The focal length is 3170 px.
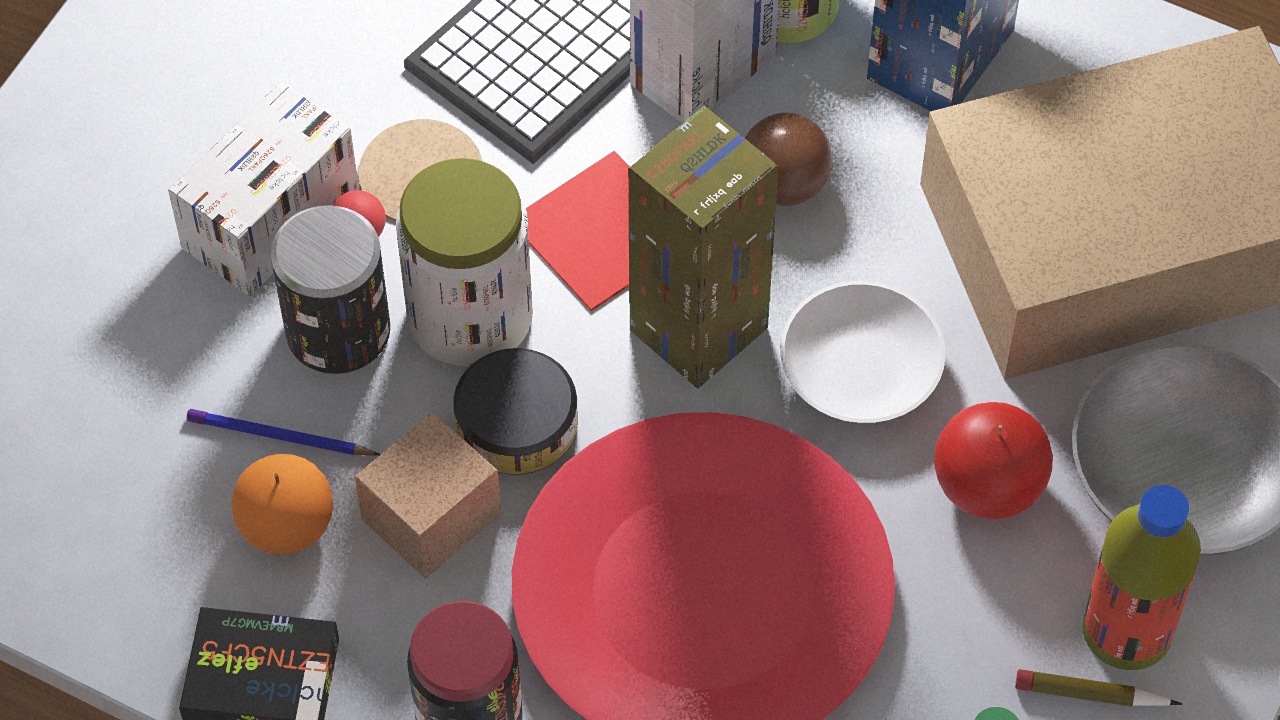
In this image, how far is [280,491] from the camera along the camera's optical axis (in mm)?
2104

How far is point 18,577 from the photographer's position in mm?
2142

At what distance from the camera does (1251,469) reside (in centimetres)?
217.6

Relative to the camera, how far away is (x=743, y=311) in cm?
218.4

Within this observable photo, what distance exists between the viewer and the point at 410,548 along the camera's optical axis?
211.9cm

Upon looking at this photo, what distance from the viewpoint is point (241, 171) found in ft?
7.272

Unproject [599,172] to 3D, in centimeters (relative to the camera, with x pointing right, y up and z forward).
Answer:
(-2.9, 13.6, 230.4)

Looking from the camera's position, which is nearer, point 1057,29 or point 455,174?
point 455,174

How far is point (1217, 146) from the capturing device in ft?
7.242

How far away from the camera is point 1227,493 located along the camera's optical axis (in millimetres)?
2169

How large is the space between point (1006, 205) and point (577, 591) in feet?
1.304

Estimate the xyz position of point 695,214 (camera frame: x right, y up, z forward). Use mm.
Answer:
(36, 94, 2044)

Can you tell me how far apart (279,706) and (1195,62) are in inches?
30.91

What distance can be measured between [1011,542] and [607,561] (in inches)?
10.82

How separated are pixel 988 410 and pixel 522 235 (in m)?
0.334

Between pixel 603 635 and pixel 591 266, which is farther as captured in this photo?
pixel 591 266

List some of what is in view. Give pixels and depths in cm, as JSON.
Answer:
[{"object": "can", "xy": [517, 410], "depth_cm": 216.7}, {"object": "box", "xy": [428, 494], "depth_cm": 210.2}]
